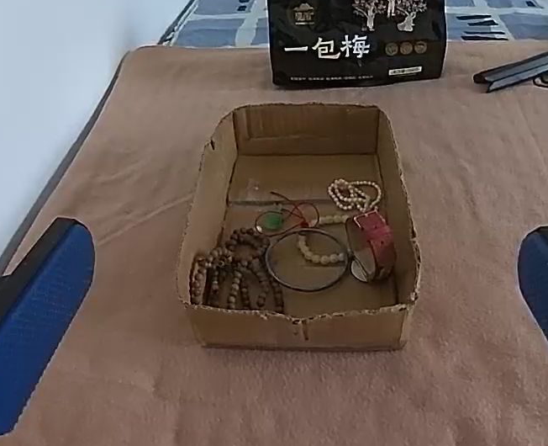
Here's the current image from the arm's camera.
Along the camera's viewing axis, the point at [450, 347] is 0.38 m out.
Seen from the camera, of the point at [300, 81] and the point at [337, 384] the further one is the point at [300, 81].
Of the two, the point at [12, 291] and the point at [515, 236], the farther is the point at [515, 236].
The distance between the lens and the point at [13, 129] is 0.49 m.
Along the camera's viewing axis, the point at [358, 148] is 0.55 m out.
